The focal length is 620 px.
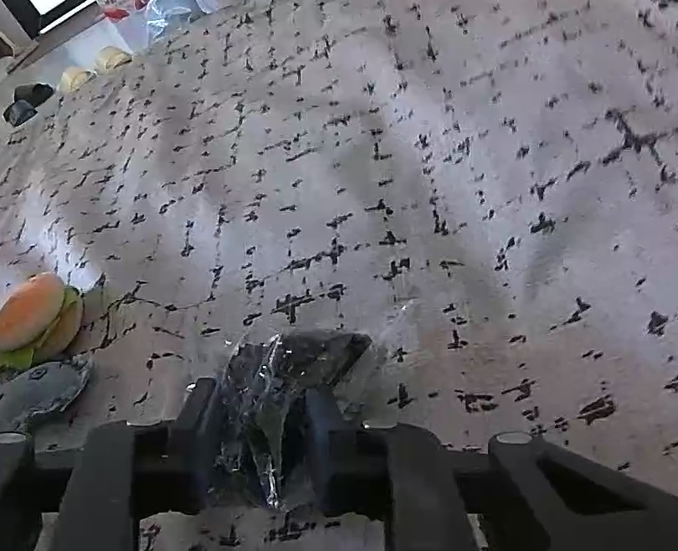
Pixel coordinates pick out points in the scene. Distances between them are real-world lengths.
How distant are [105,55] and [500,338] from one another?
210.0 centimetres

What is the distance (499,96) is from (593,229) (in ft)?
0.295

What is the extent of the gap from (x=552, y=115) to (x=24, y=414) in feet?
0.823

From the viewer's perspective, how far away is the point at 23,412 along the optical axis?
0.231 metres

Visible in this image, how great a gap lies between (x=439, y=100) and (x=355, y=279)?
4.04 inches

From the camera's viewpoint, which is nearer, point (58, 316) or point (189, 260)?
point (58, 316)

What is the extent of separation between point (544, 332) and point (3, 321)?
249 millimetres

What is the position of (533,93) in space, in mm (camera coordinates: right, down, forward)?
(86, -78, 256)

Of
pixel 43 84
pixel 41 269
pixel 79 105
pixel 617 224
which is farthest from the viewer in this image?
pixel 43 84

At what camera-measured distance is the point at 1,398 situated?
23.6 centimetres

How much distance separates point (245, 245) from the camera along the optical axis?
284 mm

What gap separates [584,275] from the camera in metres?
0.196

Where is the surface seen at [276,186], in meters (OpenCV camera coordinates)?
(-0.030, -0.044, 0.304)

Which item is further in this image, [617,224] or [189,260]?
[189,260]

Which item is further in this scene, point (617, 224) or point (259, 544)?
point (617, 224)

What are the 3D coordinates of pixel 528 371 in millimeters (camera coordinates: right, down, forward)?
(58, 29, 184)

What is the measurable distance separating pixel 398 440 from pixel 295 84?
31.1cm

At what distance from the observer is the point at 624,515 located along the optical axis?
0.220 feet

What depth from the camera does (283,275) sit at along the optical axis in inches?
10.20

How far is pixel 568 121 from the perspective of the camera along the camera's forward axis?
23.6 cm

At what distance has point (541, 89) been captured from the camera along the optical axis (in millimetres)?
254

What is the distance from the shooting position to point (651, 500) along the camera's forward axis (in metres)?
0.071

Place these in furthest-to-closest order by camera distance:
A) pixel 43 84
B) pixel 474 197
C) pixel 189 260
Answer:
pixel 43 84 → pixel 189 260 → pixel 474 197
